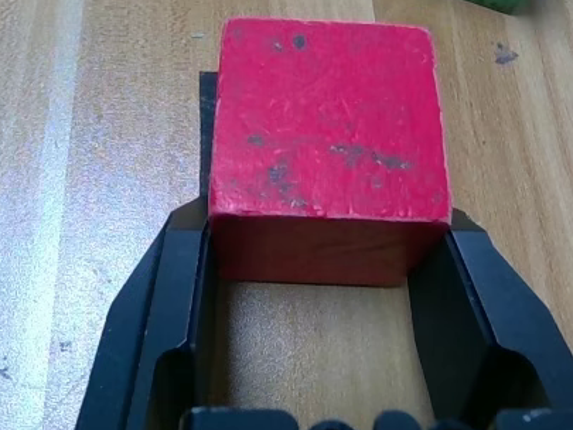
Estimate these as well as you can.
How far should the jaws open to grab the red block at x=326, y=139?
About 1.6 in, judging by the image.

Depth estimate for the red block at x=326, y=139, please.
Roughly 3.8 in from the viewpoint.

